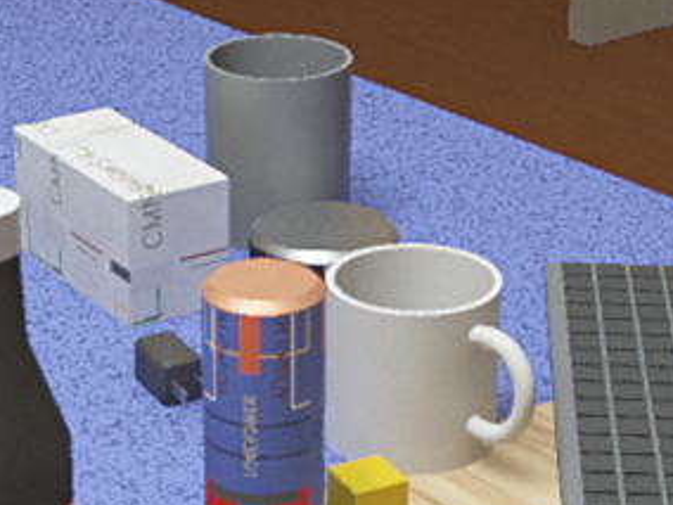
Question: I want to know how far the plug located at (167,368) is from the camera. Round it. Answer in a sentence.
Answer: I'd estimate 4 feet.

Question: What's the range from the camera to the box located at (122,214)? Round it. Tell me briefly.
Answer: 4 feet.

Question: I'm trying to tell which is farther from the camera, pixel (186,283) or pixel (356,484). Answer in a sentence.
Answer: It would be pixel (186,283).

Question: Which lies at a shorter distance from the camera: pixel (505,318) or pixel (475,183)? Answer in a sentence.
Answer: Pixel (505,318) is the nearer one.

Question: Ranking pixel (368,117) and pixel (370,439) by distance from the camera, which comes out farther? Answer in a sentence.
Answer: Pixel (368,117) is the more distant one.

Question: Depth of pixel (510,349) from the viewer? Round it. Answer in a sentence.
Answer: I'd say 3 feet.

